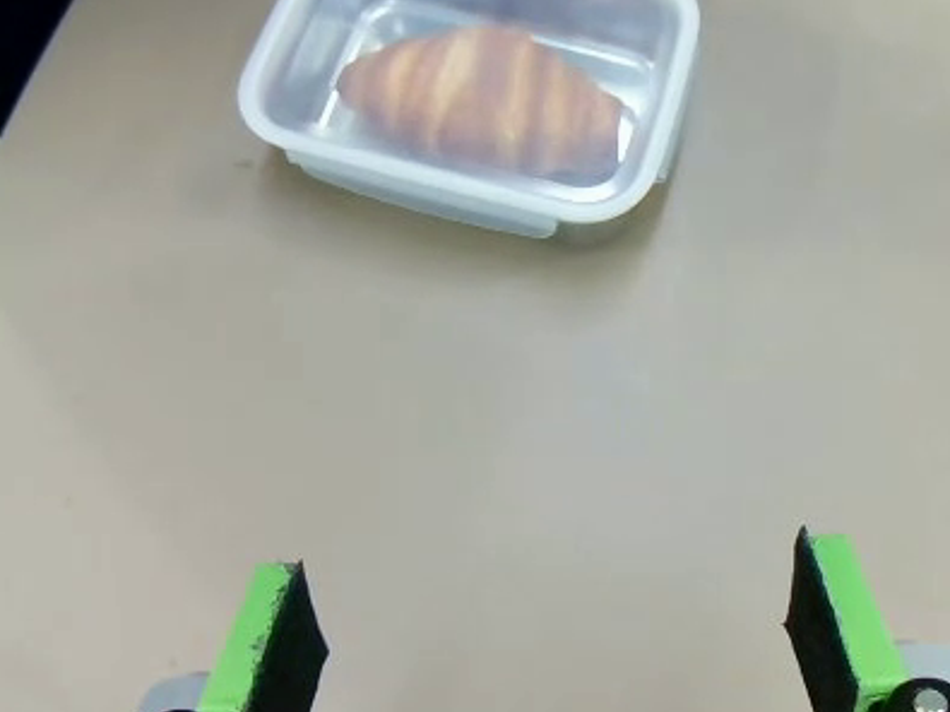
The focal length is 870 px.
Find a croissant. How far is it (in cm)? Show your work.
Pixel: (489, 97)
Edge pixels: (342, 70), (619, 119)
Span in the image = √((619 − 342)² + (119 − 70)²) = 281 px
True span ≈ 13.8 cm
Distance from the camera = focal length × true span ÷ span in the image = 870 × 13.8 ÷ 281 = 42.7 cm
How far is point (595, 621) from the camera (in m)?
0.36
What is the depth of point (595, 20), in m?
0.41
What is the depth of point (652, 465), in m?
0.38
